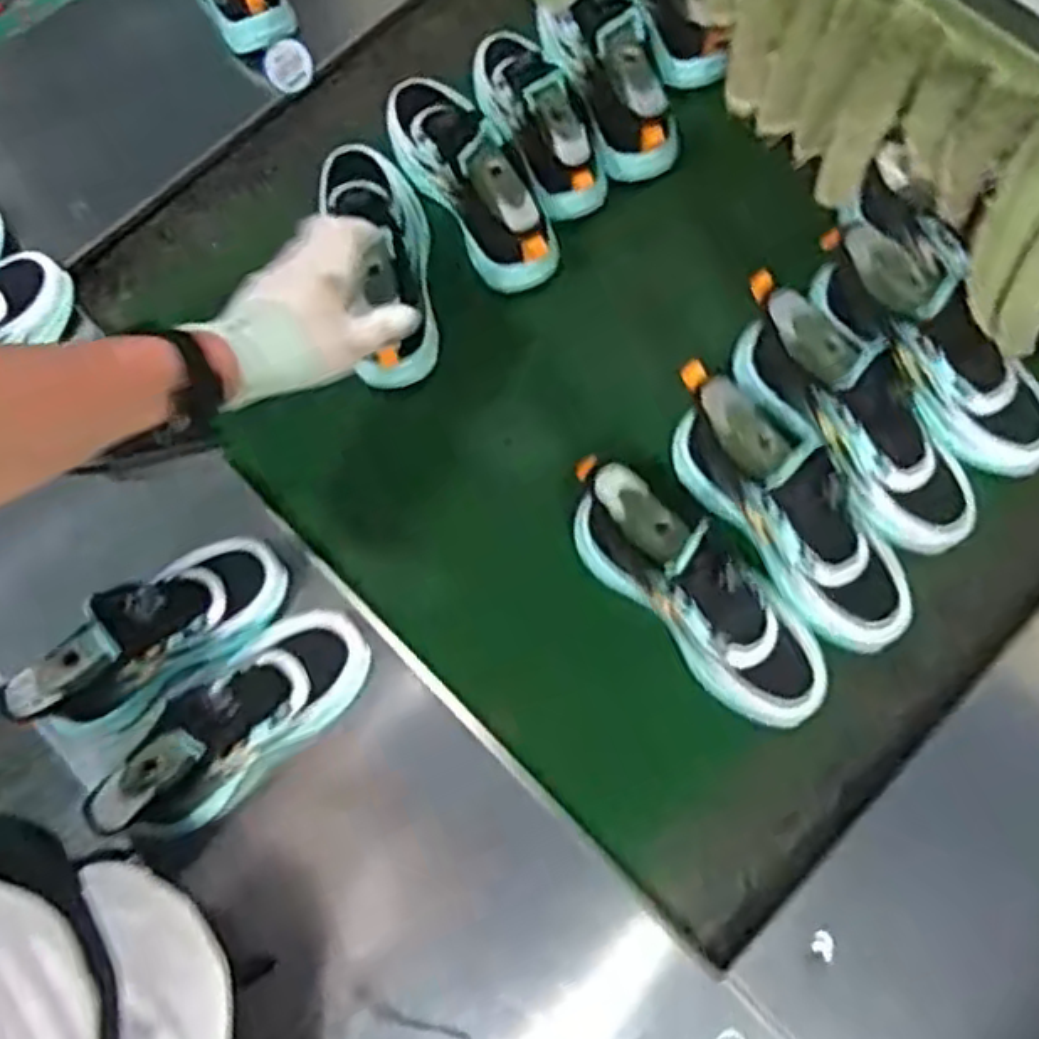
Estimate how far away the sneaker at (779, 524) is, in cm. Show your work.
Edges: (680, 372), (910, 628)
True size parallel to the image plane ≈ 26.1 cm
Apparent size = √((910 - 680)² + (628 - 372)²) = 344 px
Focal length ≈ 990 px
Distance from the camera = focal length × true size / apparent size = 990 × 26.1 / 344 = 75.1 cm
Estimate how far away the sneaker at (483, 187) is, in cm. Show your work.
Edges: (397, 83), (539, 287)
True size parallel to the image plane ≈ 21.8 cm
Apparent size = √((539 - 397)² + (287 - 83)²) = 249 px
Distance from the camera = focal length × true size / apparent size = 990 × 21.8 / 249 = 86.7 cm
